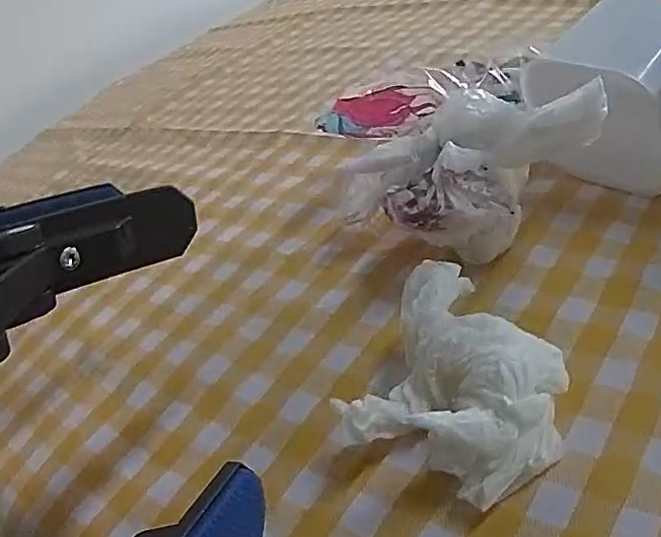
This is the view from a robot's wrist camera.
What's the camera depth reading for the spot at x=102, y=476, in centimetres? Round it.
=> About 20 cm
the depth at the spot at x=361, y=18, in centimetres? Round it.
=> About 59 cm
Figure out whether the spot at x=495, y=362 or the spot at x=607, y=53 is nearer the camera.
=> The spot at x=495, y=362
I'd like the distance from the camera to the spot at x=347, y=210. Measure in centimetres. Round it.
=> About 24 cm
